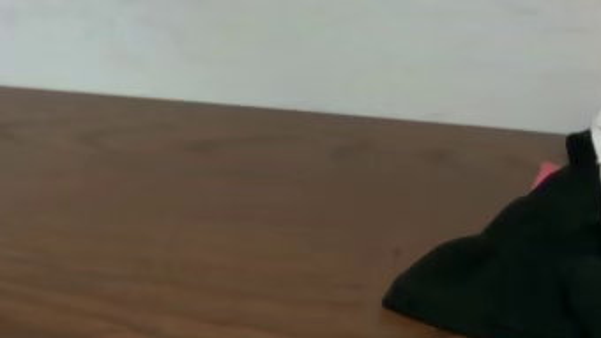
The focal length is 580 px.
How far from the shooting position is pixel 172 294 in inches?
14.23

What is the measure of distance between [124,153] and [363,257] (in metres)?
0.248

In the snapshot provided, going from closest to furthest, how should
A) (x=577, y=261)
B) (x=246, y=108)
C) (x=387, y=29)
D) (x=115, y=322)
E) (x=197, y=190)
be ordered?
(x=115, y=322) → (x=577, y=261) → (x=197, y=190) → (x=387, y=29) → (x=246, y=108)

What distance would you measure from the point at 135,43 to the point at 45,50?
0.336 ft

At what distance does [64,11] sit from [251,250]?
0.355 meters

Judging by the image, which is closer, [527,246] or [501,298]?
[501,298]

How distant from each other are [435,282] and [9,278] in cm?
27.4

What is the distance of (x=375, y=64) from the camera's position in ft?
1.962

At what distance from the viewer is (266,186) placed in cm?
48.7

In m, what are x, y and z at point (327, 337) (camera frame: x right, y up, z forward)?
(0.016, -0.099, 0.337)

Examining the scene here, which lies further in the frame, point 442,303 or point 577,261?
point 577,261

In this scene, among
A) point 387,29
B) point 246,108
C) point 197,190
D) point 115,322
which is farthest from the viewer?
point 246,108

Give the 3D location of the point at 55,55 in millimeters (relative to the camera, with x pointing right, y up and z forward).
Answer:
(-264, 122, 617)

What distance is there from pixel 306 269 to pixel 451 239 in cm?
11.9

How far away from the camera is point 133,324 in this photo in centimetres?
33.6

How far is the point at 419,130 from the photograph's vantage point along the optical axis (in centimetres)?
60.4

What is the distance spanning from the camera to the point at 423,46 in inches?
23.04

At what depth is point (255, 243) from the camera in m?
0.415

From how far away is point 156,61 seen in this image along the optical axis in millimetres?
611

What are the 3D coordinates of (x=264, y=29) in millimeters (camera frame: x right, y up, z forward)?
(-37, 141, 586)

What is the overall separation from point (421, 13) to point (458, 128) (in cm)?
12.8

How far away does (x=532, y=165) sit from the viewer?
1.803ft

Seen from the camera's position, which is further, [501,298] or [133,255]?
[133,255]
